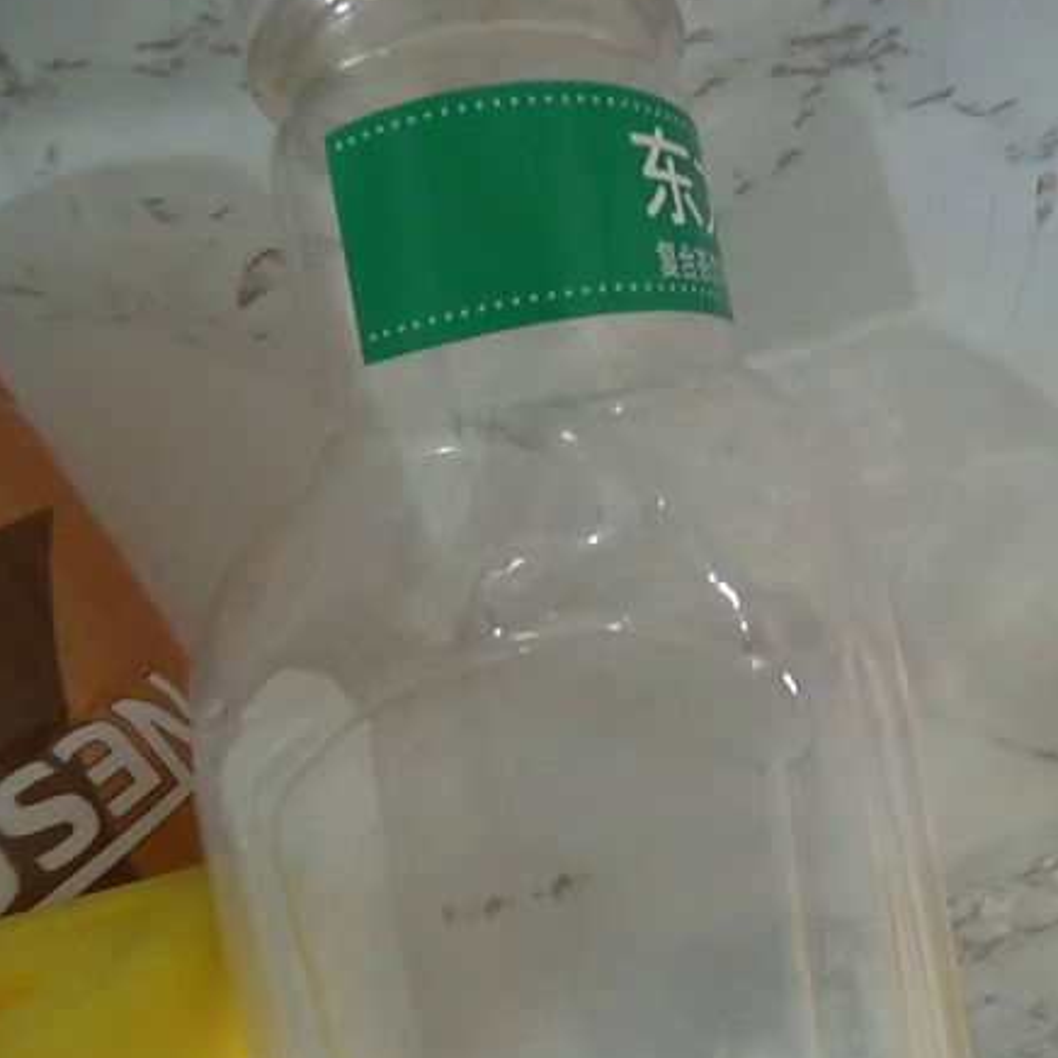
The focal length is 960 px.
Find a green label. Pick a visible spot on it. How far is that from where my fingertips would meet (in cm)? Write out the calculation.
Where the fingertips would meet: at (680, 920), depth ≈ 9.3 cm
Green label: at (515, 205), depth ≈ 7.4 cm
Ahead = object depth - fingertip depth = 7.4 - 9.3 = -1.9 cm
Right of the fingertips ≈ -1.3 cm
Down from the fingertips ≈ -6.3 cm
Distance = sqrt(ahead^2 + right^2 + down^2) = sqrt((-1.9)^2 + (-1.3)^2 + (-6.3)^2) = 6.7 cm
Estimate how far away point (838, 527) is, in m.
0.114
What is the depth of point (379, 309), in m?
0.075
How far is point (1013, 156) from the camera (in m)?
0.108
